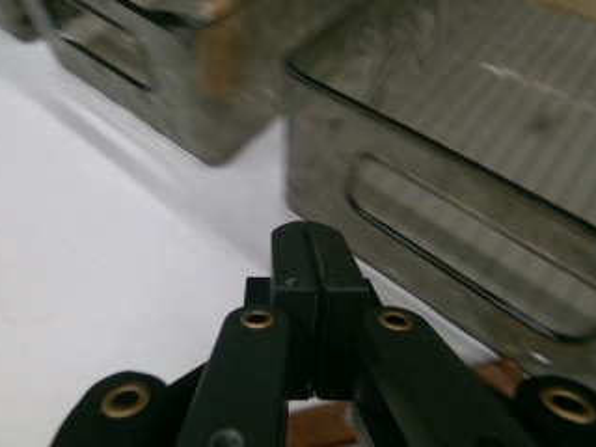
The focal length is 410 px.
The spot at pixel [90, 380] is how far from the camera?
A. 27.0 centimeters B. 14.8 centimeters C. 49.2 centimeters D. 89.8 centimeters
B.
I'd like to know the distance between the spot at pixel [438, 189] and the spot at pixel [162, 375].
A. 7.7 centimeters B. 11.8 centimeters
B.
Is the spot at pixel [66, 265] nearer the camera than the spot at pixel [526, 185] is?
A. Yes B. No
A.
